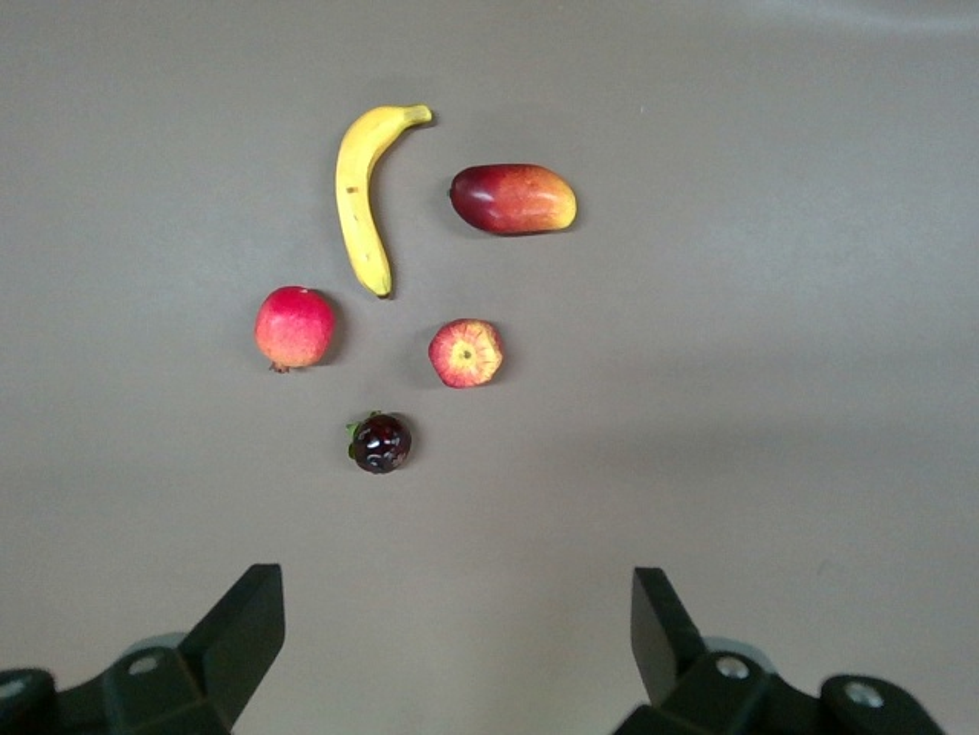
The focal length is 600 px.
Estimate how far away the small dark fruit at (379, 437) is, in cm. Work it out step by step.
True size ≈ 6.2 cm
Edge pixels: (379, 412), (379, 473)
Size in pixels = 473 − 412 = 61 px
Distance from the camera = focal length × true size ÷ size in pixels = 600 × 6.2 ÷ 61 = 61.0 cm
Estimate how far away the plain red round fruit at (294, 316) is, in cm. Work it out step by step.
True size ≈ 7.7 cm
Edge pixels: (294, 287), (294, 366)
Size in pixels = 366 − 287 = 79 px
Distance from the camera = focal length × true size ÷ size in pixels = 600 × 7.7 ÷ 79 = 58.5 cm
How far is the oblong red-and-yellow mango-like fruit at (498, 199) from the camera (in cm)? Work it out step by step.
True size ≈ 12.1 cm
Edge pixels: (450, 199), (575, 199)
Size in pixels = 575 − 450 = 125 px
Distance from the camera = focal length × true size ÷ size in pixels = 600 × 12.1 ÷ 125 = 58.1 cm
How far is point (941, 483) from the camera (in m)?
0.639
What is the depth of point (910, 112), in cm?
59.1
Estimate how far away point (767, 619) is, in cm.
66.2
